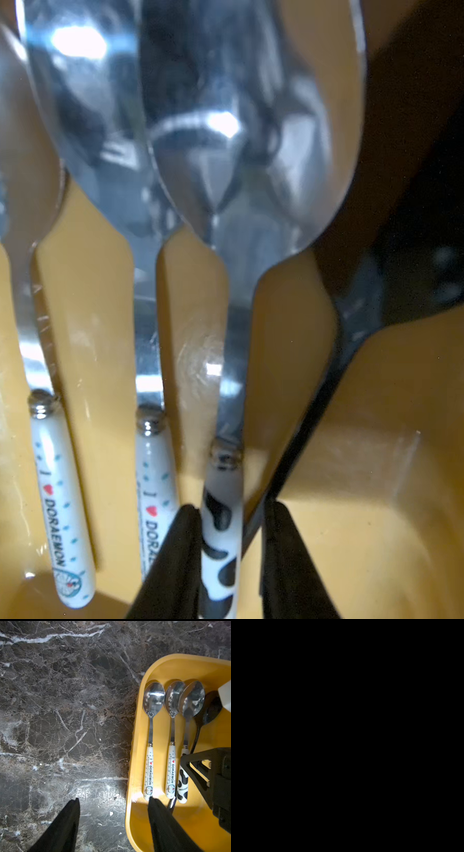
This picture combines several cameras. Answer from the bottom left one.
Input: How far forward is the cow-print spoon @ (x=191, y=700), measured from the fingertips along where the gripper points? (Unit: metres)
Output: About 0.134 metres along the axis.
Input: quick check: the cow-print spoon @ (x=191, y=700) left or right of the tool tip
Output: Looks like right.
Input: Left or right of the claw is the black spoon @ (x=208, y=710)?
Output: It's right for the black spoon @ (x=208, y=710).
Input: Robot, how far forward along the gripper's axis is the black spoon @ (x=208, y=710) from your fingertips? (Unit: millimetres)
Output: Looks like 141 millimetres.
